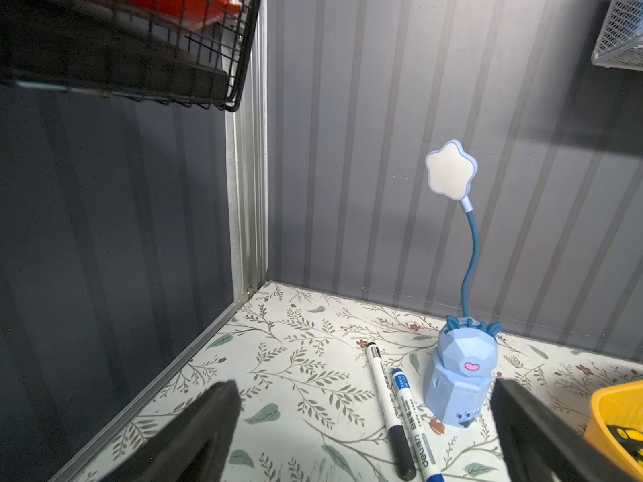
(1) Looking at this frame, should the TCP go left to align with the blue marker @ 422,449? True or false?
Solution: False.
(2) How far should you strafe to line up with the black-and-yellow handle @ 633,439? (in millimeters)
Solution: right by 266
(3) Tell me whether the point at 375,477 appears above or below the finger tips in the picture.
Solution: Below.
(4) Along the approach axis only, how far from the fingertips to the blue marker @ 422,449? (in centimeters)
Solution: 7.2
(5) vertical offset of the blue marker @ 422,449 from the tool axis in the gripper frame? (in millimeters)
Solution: down by 173
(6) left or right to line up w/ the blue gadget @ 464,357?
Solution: right
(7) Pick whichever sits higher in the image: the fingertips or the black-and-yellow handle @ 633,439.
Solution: The fingertips.
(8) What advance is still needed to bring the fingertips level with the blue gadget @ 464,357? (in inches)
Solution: 4.6
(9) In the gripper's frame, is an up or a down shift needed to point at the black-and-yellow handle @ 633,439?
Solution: down
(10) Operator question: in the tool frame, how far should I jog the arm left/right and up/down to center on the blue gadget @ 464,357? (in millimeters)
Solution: right by 97, then down by 117
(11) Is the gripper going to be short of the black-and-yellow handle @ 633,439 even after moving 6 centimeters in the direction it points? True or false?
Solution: True.
